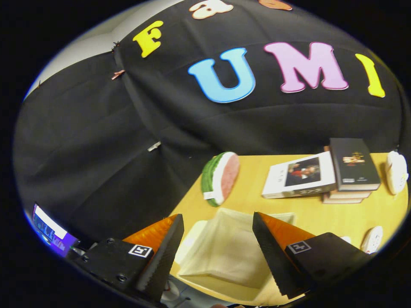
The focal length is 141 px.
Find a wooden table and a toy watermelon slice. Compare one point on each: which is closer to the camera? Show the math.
Wooden table: pixel (326, 214), depth ~ 33.8 cm
Toy watermelon slice: pixel (220, 177), depth ~ 58.8 cm
Comparison: 33.8 < 58.8
Closer: wooden table
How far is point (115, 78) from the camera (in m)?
0.735
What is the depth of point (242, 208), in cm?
53.5
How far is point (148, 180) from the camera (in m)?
0.998
